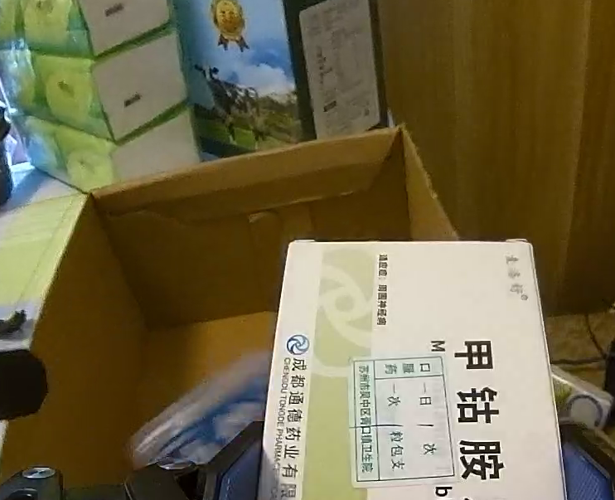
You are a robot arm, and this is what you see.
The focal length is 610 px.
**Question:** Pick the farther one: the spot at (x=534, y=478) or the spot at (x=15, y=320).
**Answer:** the spot at (x=15, y=320)

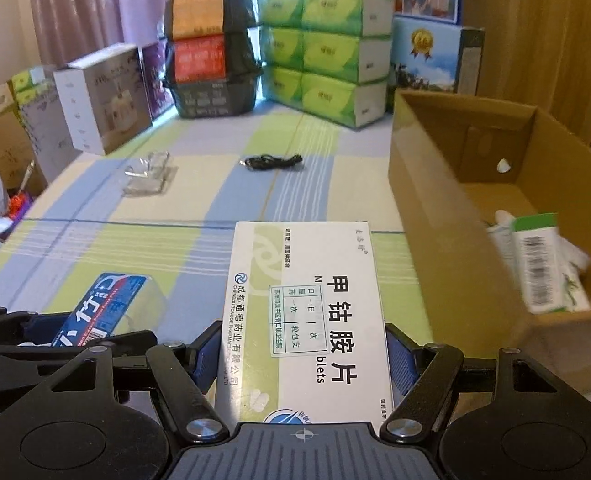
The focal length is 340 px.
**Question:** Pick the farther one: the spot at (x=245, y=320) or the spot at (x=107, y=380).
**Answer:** the spot at (x=245, y=320)

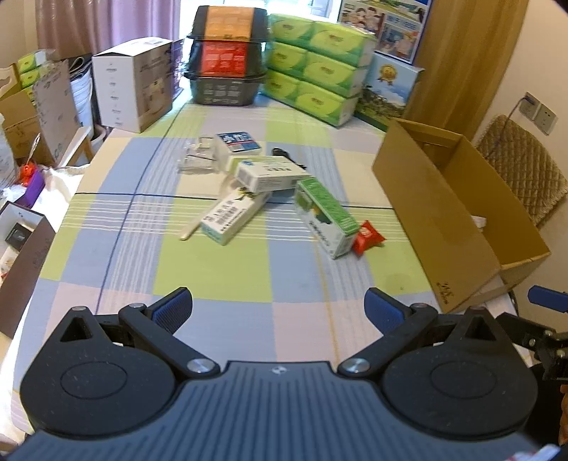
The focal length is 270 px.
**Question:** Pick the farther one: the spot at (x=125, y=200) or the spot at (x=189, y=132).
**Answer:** the spot at (x=189, y=132)

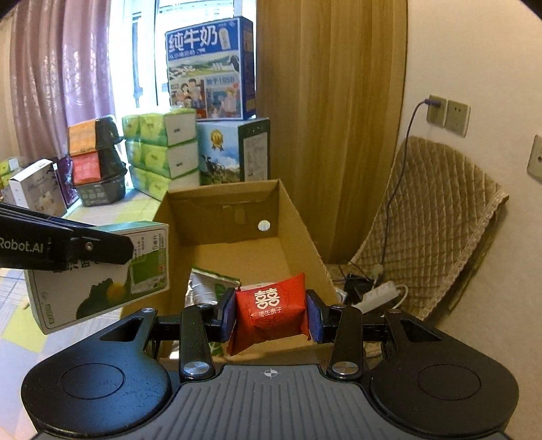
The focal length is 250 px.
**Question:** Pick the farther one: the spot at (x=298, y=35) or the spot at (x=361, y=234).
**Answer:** the spot at (x=361, y=234)

